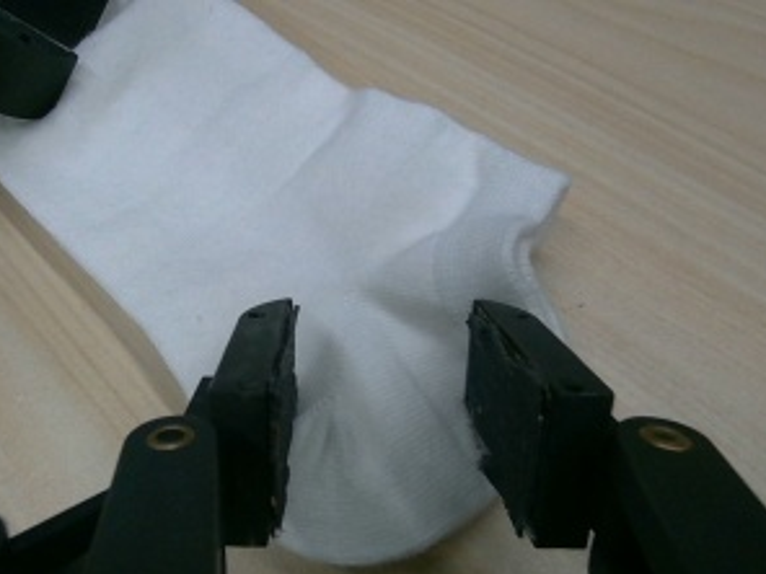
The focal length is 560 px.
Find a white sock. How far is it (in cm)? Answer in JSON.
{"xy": [236, 184], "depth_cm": 13.2}
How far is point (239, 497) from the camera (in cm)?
7.0
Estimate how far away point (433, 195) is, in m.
0.113
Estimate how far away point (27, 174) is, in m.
0.151
